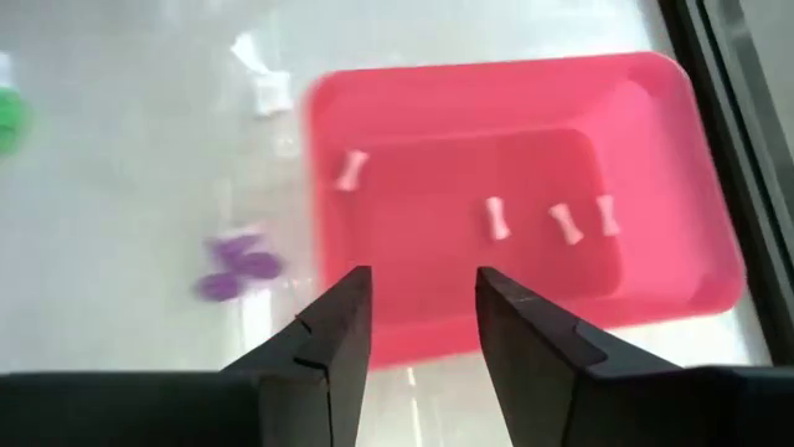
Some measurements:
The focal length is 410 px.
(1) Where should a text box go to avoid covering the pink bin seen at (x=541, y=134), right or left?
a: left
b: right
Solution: a
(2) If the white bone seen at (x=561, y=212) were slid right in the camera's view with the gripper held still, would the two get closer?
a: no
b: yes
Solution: a
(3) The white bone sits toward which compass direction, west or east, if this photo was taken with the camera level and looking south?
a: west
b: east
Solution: a
